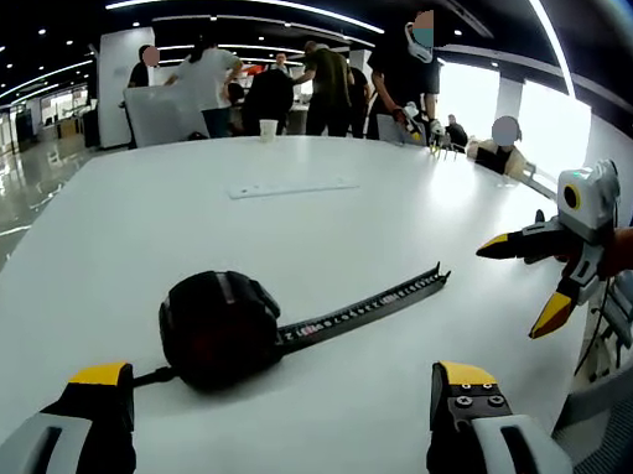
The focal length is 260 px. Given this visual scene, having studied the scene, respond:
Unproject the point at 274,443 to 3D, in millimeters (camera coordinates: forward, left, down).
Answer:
(146, 27, 152)

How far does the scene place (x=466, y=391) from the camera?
7.6 centimetres

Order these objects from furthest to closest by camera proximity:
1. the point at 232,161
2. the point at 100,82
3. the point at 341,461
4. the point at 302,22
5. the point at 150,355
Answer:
the point at 302,22 → the point at 100,82 → the point at 232,161 → the point at 150,355 → the point at 341,461

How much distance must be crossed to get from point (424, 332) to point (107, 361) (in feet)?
1.065

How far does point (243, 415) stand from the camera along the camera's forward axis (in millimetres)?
161

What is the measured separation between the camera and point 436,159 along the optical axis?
4.015 ft

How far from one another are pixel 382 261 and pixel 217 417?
0.285 m

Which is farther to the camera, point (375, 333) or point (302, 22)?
point (302, 22)

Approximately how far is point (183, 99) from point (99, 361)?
1253mm

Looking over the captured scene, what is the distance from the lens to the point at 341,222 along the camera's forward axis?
451 mm

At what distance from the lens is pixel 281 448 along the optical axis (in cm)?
14.3

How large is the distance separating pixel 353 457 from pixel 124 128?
505.8 centimetres

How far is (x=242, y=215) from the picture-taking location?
0.425 metres

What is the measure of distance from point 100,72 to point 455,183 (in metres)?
5.202

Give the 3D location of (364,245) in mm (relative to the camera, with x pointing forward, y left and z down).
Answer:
(392, -73, 13)

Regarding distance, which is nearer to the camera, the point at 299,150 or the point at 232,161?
the point at 232,161

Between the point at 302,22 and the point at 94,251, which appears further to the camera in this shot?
the point at 302,22

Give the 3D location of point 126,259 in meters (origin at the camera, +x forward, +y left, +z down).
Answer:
(0.290, 0.260, 0.029)

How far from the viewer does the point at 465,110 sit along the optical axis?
4.667 m

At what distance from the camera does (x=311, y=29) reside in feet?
13.816

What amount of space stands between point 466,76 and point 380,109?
5.136m

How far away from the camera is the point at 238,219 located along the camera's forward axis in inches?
16.29

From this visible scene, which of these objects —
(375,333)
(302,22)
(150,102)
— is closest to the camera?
(375,333)
